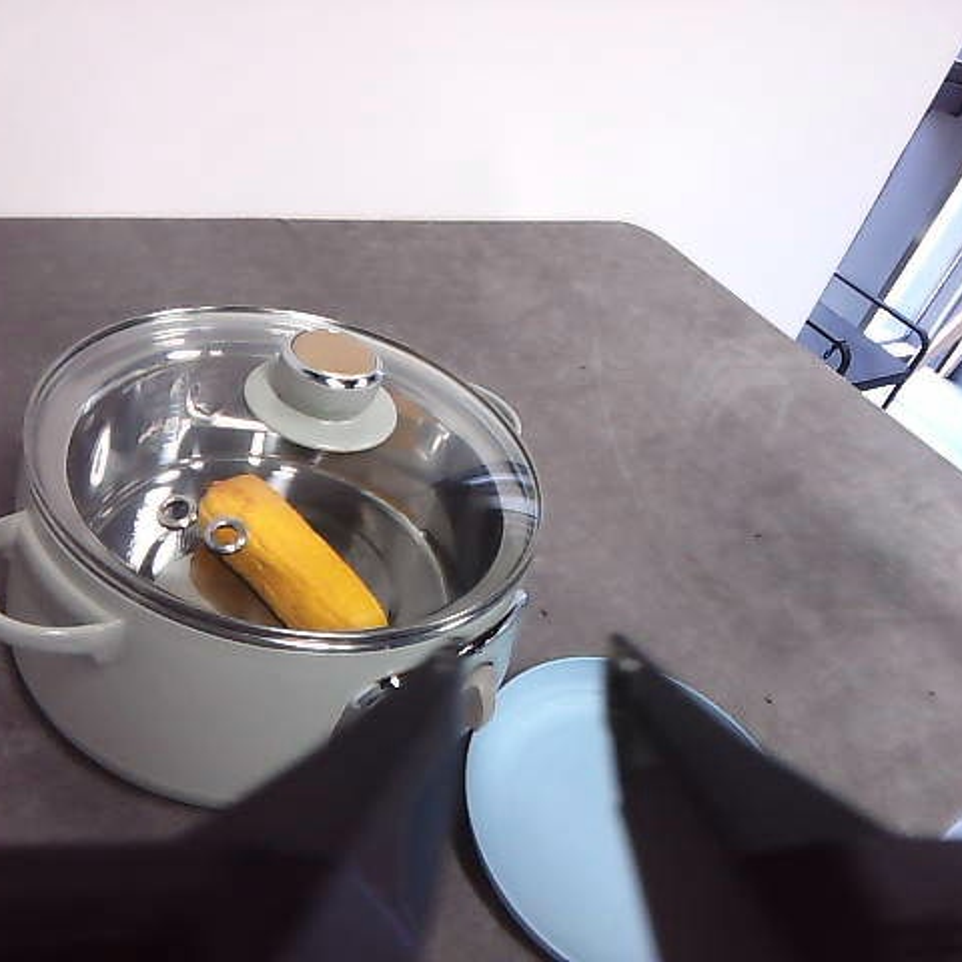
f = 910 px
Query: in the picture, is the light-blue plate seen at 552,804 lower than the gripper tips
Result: yes
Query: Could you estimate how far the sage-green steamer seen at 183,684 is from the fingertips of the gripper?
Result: 27.4 cm
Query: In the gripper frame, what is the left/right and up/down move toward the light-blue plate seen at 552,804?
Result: 0.8 cm to the right, 25.9 cm down
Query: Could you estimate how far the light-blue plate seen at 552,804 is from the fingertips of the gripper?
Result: 38.1 cm
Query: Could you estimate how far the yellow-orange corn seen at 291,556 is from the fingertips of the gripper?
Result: 33.8 cm
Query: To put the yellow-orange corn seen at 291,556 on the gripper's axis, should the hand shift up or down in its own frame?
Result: down
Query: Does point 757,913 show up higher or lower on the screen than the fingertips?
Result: lower
